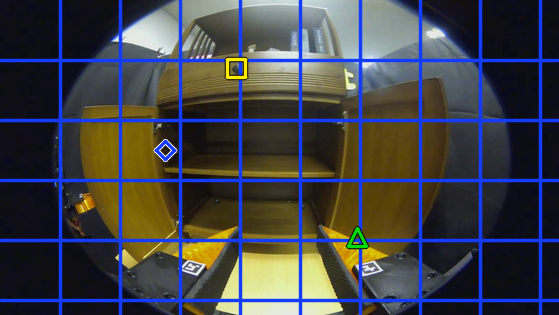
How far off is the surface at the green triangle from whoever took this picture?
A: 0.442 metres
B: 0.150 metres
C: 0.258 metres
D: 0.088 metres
C
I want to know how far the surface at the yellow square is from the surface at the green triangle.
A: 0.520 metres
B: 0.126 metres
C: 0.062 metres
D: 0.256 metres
A
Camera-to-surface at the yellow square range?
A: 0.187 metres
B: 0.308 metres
B
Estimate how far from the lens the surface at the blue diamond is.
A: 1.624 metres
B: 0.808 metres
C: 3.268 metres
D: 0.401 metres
D
